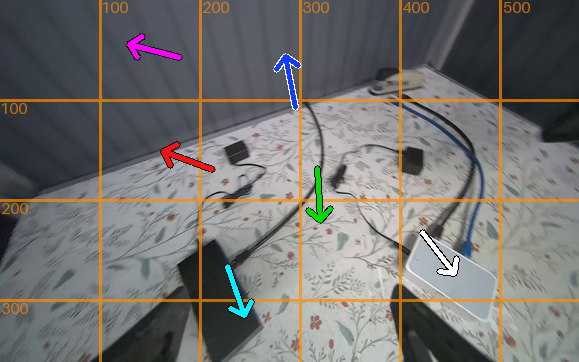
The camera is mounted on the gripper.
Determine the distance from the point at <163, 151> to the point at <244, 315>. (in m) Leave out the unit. 0.421
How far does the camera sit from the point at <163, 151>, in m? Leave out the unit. 0.508
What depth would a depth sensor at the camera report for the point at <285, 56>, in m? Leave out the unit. 0.501
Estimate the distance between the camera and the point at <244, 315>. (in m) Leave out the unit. 0.274
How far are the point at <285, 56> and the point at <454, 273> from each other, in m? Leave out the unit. 0.525
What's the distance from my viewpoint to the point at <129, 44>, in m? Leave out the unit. 0.370
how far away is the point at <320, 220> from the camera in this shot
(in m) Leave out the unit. 0.370
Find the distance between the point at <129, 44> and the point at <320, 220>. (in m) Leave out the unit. 0.460
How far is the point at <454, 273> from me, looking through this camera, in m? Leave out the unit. 0.291
